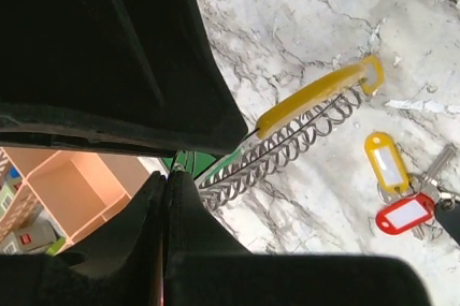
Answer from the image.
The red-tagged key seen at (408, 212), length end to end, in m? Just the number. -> 0.047
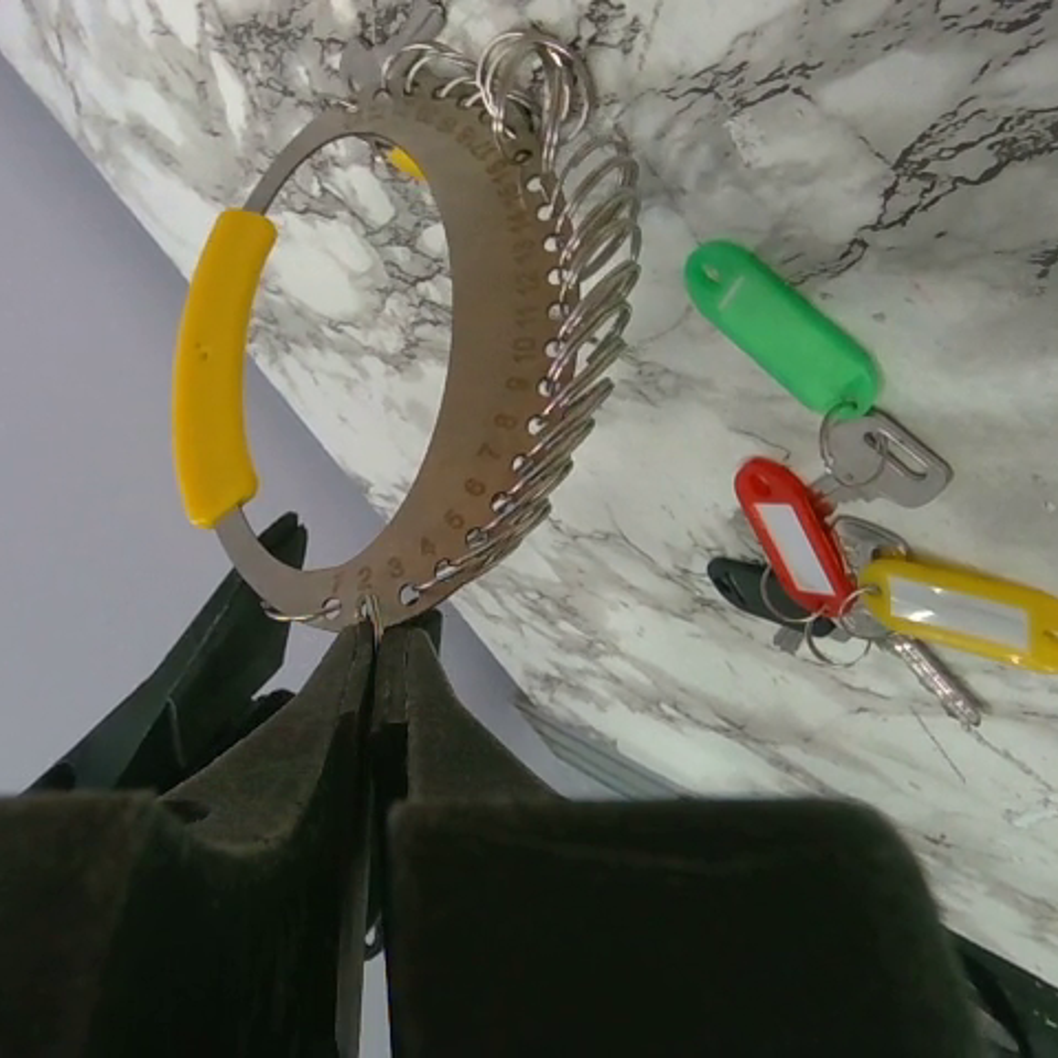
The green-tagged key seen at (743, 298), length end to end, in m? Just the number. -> 0.048
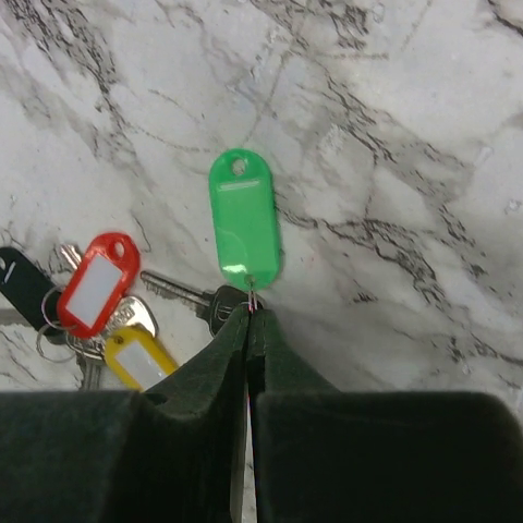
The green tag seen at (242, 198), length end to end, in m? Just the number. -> 0.048
